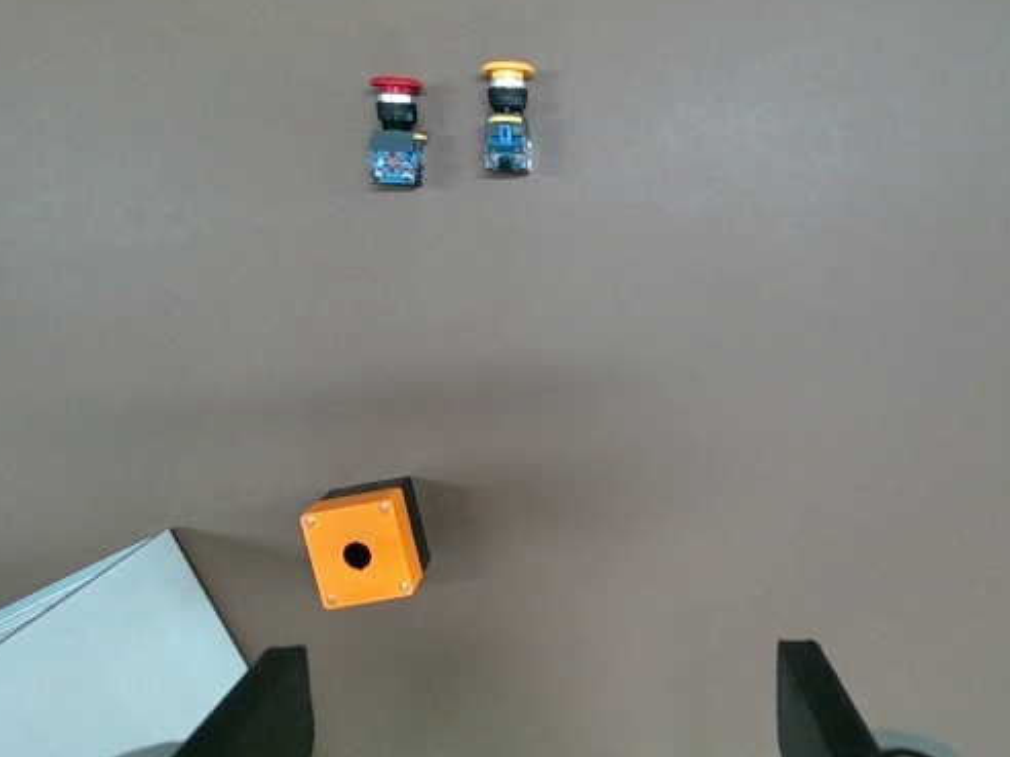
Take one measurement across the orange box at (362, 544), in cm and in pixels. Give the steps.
Actual size: about 8.5 cm
Opposite edges: (310, 557), (422, 531)
Size in pixels = sqrt((422 - 310)^2 + (557 - 531)^2) = 115 px
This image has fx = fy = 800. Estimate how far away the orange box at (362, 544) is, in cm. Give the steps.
Depth = focal length * actual size / size in pixels = 800 * 8.5 / 115 = 59.1 cm
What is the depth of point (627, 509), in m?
0.66
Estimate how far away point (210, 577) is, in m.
0.67
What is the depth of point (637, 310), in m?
0.63
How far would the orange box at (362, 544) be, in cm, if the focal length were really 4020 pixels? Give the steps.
Depth = focal length * actual size / size in pixels = 4020 * 8.5 / 115 = 297.1 cm
